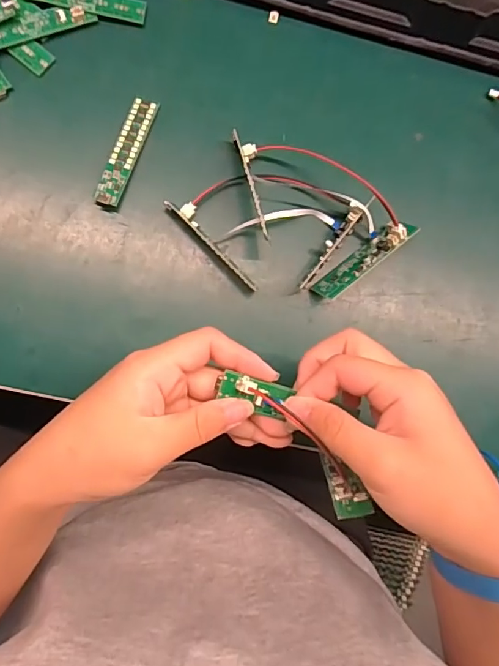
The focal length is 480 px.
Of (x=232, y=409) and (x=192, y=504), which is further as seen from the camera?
(x=192, y=504)

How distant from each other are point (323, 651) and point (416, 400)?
0.125m

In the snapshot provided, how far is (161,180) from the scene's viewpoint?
0.328 m

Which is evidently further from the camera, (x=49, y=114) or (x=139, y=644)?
(x=49, y=114)

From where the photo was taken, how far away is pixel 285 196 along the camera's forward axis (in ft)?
1.103

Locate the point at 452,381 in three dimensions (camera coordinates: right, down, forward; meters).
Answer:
(0.144, 0.033, 0.355)

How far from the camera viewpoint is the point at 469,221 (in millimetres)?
364

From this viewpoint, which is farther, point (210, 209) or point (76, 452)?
point (210, 209)

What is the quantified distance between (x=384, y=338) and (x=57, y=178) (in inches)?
9.90

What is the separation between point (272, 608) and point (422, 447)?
120mm

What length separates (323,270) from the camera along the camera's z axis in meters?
0.342

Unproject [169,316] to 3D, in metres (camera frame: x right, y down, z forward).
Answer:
(-0.054, -0.011, 0.321)

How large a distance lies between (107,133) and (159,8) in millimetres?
101

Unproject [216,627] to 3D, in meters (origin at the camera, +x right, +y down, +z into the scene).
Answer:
(-0.017, 0.147, 0.248)

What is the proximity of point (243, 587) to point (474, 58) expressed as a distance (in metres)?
0.402

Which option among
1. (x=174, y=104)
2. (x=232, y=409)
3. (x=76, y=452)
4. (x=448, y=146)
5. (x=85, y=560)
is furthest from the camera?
(x=448, y=146)

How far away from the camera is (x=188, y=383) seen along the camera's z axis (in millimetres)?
251

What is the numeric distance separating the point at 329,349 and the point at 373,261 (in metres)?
0.095

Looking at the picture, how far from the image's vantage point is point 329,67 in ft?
1.173

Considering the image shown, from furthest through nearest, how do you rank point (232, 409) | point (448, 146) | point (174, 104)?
point (448, 146), point (174, 104), point (232, 409)

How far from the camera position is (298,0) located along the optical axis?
0.340 m

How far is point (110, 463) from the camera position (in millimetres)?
219

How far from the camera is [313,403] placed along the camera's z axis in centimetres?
24.5
